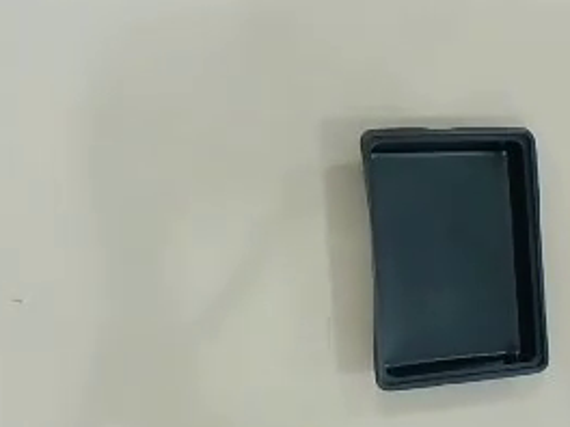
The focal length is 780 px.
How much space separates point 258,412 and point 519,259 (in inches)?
9.25

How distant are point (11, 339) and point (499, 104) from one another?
0.42 m

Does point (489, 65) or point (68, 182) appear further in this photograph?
point (489, 65)

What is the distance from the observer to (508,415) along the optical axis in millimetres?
590

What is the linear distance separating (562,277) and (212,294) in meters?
0.28

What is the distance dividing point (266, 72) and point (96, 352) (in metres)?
0.24

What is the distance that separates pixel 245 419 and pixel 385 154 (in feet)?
0.74

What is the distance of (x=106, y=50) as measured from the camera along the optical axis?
0.57 metres

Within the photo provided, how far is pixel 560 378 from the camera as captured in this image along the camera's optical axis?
598 mm

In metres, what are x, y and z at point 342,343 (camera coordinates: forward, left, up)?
(0.576, -0.042, -0.098)

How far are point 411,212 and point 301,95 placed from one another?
0.401 feet

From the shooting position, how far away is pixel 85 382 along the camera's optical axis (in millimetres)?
549

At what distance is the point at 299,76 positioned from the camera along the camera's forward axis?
0.59 meters

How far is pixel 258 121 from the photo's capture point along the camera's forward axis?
0.58 m

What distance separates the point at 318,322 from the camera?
0.57 meters

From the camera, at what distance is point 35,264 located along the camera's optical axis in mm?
550

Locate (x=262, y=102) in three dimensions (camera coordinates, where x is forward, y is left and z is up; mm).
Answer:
(581, 18, 83)

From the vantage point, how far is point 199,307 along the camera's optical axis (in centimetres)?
56.4

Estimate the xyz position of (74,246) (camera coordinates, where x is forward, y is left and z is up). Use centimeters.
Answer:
(55.5, 15.4, -2.1)

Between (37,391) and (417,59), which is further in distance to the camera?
(417,59)

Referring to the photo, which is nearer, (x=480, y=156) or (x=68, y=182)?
(x=68, y=182)
